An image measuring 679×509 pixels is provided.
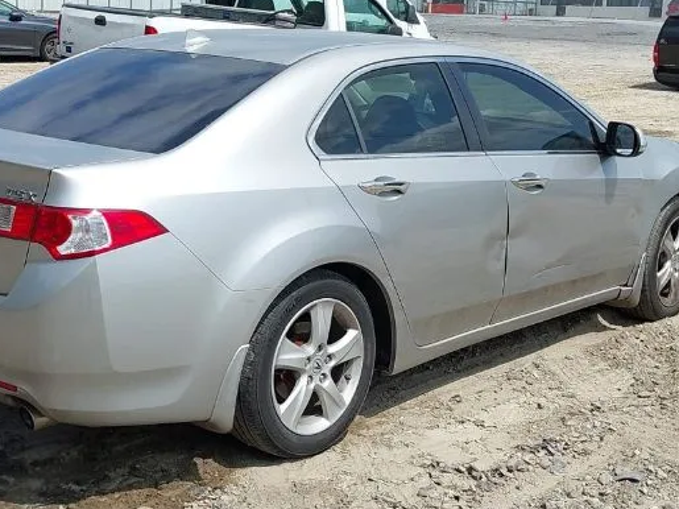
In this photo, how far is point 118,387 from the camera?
12.6ft

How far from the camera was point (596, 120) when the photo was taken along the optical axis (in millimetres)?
5924

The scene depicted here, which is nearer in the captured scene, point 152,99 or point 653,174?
point 152,99

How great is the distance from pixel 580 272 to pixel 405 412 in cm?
126

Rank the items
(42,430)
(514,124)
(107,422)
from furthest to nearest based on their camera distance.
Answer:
1. (514,124)
2. (42,430)
3. (107,422)

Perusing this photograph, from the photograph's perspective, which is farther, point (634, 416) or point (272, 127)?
point (634, 416)

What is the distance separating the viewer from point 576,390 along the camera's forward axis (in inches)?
214

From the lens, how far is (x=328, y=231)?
428 cm

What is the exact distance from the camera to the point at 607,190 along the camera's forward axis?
18.9 feet

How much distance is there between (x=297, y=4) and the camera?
14809 millimetres

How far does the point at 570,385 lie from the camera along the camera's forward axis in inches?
216

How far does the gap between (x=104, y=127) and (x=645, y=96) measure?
1620 cm

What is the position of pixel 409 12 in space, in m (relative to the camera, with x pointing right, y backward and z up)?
(1.04, -16.97, 3.62)

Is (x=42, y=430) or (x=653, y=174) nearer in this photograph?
(x=42, y=430)

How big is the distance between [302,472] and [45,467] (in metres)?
0.98

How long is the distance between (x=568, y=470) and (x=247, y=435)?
1300 mm

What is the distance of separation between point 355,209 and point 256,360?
0.74m

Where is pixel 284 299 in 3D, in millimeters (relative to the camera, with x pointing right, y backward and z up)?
(-205, -4189, -167)

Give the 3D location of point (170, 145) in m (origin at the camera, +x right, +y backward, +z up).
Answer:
(-0.61, -4.10, 0.40)

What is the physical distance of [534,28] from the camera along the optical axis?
4177 centimetres

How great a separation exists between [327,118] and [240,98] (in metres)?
0.38

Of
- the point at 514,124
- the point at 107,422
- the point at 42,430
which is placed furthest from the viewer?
the point at 514,124

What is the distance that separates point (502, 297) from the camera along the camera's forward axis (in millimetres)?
5215
